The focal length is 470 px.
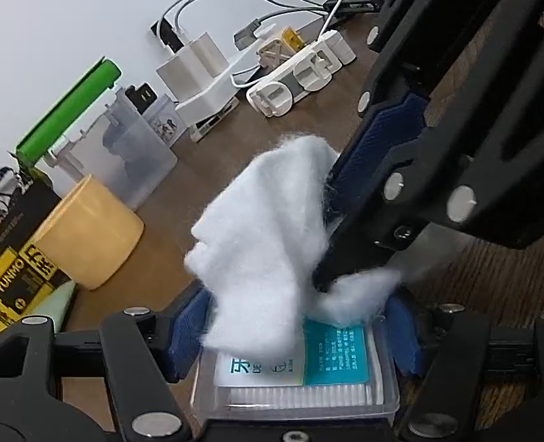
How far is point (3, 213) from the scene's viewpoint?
0.565m

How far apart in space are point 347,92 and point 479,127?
0.280 m

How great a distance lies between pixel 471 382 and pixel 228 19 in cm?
82.0

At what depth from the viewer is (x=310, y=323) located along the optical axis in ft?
0.428

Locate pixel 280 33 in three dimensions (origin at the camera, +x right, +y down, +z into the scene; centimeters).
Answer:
(0.8, -21.5, 51.1)

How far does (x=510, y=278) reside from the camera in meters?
0.137

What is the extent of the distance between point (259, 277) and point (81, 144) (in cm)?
45.0

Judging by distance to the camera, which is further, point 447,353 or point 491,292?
point 491,292

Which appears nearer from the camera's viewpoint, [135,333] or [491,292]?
[135,333]

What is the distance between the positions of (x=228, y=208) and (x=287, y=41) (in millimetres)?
429

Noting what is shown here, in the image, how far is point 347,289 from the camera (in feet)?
0.418

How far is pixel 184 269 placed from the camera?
325mm

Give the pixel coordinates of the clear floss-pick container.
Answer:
(294,384)

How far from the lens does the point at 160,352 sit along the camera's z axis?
0.344ft

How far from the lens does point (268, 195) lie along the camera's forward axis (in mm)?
127

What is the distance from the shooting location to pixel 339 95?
1.180 feet

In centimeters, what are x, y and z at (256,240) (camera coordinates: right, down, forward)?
(-0.4, 0.5, 12.5)

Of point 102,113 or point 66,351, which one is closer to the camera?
point 66,351
